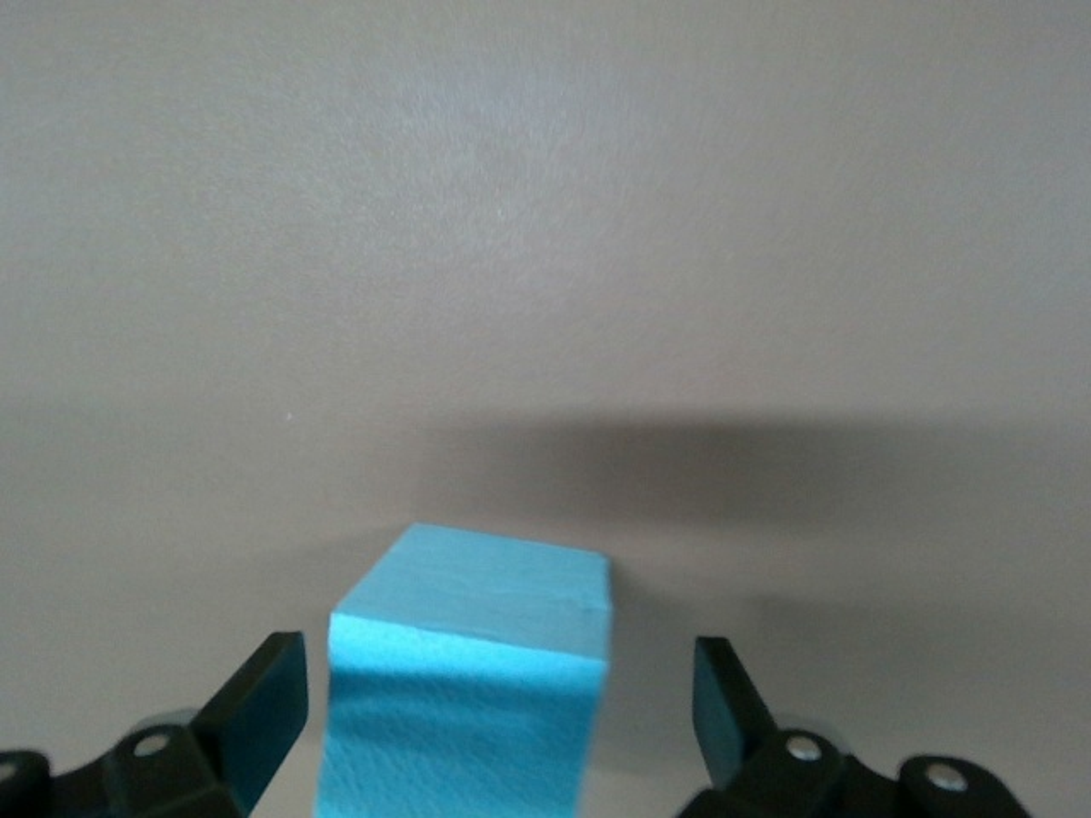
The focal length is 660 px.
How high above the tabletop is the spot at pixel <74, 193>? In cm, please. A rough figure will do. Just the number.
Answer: 0
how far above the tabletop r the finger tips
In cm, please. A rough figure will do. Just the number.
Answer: 4
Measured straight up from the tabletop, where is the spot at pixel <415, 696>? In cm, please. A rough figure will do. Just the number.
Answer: 7
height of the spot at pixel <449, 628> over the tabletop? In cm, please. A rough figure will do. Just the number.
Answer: 6
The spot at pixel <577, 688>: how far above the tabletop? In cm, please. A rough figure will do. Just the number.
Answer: 7
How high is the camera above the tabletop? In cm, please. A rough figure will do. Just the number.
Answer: 19
